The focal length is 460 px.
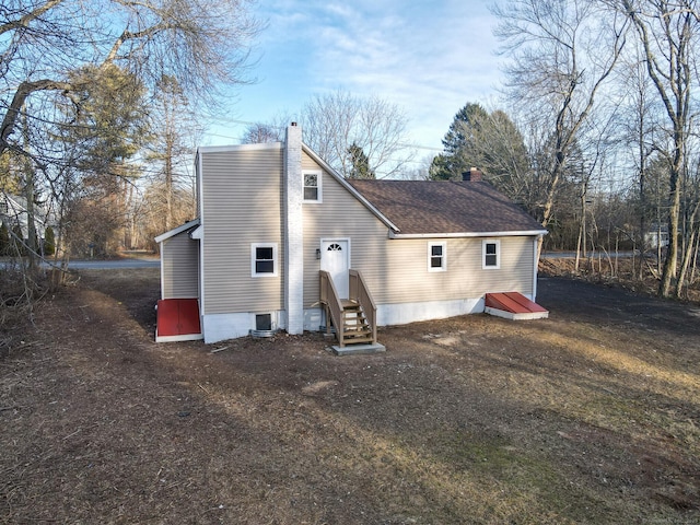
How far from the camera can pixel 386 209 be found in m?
15.6

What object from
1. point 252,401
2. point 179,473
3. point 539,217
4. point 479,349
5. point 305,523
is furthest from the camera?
point 539,217

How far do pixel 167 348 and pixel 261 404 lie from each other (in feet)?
16.0

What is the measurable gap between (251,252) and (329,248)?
7.66 feet

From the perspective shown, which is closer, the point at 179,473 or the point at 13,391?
the point at 179,473

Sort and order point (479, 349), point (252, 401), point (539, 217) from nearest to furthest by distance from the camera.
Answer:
1. point (252, 401)
2. point (479, 349)
3. point (539, 217)

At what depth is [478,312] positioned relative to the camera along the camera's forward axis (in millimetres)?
15938

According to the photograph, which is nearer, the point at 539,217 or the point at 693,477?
the point at 693,477

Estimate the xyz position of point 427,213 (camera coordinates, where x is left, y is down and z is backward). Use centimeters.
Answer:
(-269, -170, -1597)

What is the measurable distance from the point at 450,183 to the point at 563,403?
1260 cm

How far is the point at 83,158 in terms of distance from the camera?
991 centimetres

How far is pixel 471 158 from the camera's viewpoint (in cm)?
3128

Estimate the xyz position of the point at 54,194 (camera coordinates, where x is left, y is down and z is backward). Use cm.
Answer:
(474, -109, -732)

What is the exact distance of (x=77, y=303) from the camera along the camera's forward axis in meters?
16.4

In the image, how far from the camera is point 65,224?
45.6 feet

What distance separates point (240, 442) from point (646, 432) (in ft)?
19.8

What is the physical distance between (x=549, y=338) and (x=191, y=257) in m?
10.9

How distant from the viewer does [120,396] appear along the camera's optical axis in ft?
26.1

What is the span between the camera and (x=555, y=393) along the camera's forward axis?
338 inches

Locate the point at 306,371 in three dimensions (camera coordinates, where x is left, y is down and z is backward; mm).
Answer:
(925, 2329, -9789)

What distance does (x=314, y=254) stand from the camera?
13359 mm

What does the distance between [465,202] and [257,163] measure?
8533 mm
